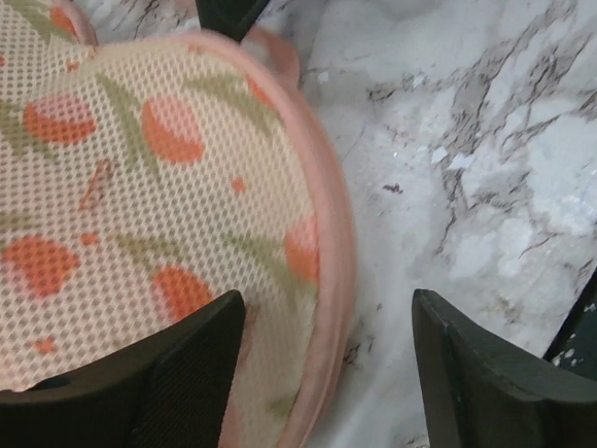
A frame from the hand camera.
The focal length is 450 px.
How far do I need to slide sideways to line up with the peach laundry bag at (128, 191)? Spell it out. Left: three inches.
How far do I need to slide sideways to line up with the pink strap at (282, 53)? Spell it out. Left: one inch.
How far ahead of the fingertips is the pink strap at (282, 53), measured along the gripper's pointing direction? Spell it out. Five inches.
